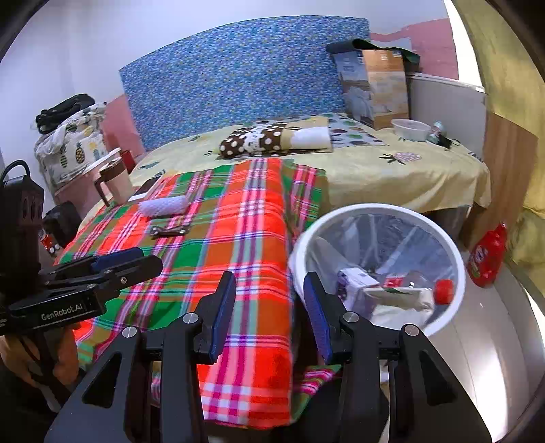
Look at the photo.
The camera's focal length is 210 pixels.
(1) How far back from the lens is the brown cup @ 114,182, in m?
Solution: 0.501 m
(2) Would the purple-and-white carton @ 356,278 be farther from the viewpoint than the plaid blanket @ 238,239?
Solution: no
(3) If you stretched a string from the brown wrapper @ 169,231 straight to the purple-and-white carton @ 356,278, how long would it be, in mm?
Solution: 321 mm
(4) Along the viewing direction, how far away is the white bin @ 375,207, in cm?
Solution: 32.5 cm
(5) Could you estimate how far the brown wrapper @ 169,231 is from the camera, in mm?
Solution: 361 mm
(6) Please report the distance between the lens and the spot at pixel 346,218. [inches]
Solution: 13.2 in
